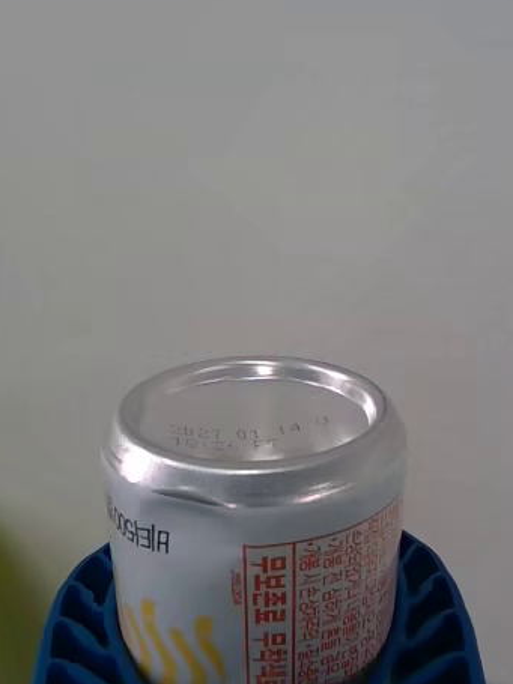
Q1. What distance separates the point at column 68, row 501 from the camera (centimetres)? Just the number.
A1. 24.7

Q2. What distance separates the point at column 41, row 581 from the camera (centimetres)? Just the number.
A2. 27.0

Q3. What distance separates the point at column 26, row 534 from the camera (centimetres)? Just the number.
A3. 25.9

Q4. What distance separates the point at column 26, row 498 from the camera (centimetres)? Just the number.
A4. 25.1

Q5. What distance separates the point at column 474, row 567 from the camera (centimetres)? Just the number.
A5. 20.5

